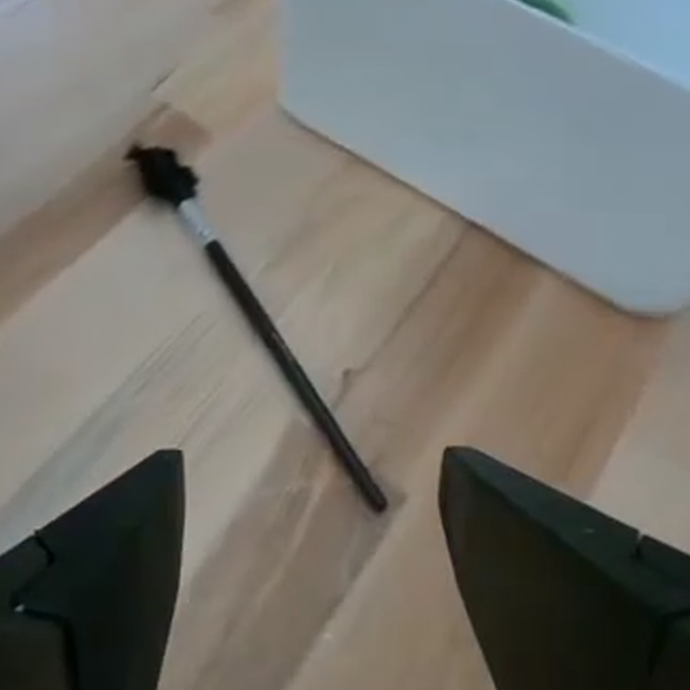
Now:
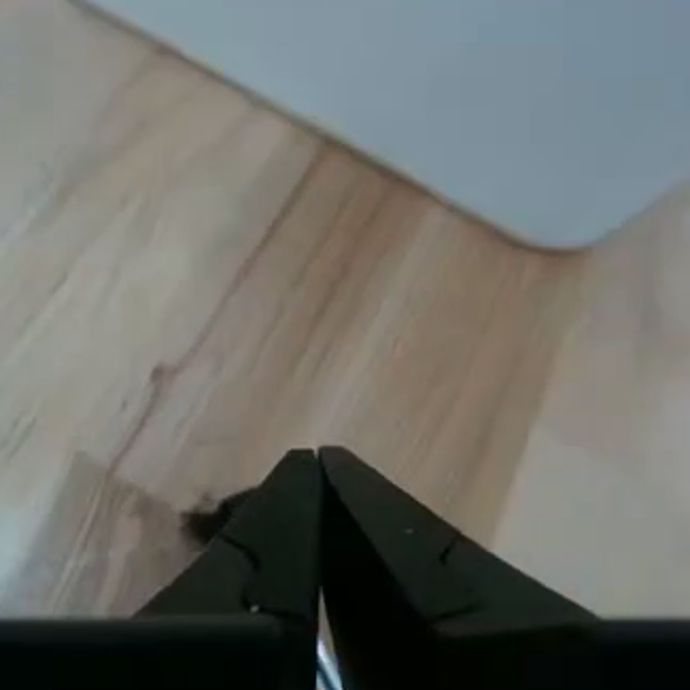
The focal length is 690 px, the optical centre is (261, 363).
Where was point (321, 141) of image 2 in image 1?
[466, 225]
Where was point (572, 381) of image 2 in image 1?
[652, 409]
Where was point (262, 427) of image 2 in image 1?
[418, 416]
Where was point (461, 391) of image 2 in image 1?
[564, 407]
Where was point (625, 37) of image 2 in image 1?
[687, 165]
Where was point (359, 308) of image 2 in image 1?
[490, 344]
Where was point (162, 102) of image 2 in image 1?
[352, 195]
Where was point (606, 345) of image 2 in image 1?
[682, 386]
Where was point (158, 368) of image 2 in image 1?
[347, 369]
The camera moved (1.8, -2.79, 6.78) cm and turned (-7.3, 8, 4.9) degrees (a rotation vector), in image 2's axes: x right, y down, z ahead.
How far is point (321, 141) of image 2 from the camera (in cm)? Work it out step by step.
Match in image 1: (466, 225)
Lens distortion: small
With the camera's turn undone = (466, 225) rotated by (7.3, -8, -4.9) degrees = (354, 123)
Parallax in x = 354 - 321 = 33 px
Pixels from centre = 354 - 261 = 93 px
Depth = (focal length * move right - pixels from centre * move ahead) / parallax = (690 * 1.8 - 93 * 6.78) / 33 = (1242 - 630.54) / 33 = 611.46 / 33 = 18.5 cm
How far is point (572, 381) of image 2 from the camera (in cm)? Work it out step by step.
Match in image 1: (652, 409)
Lens distortion: small
With the camera's turn undone = (652, 409) rotated by (7.3, -8, -4.9) degrees = (533, 293)
Parallax in y = 293 - 381 = -88 px
Pixels from centre = 293 - 363 = -70 px
Depth = (focal length * move down - pixels from centre * move ahead) / parallax = (690 * (-2.79) - (-70) * 6.78) / (-88) = (-1925.1 - (-474.6)) / (-88) = -1450.5 / (-88) = 16.5 cm
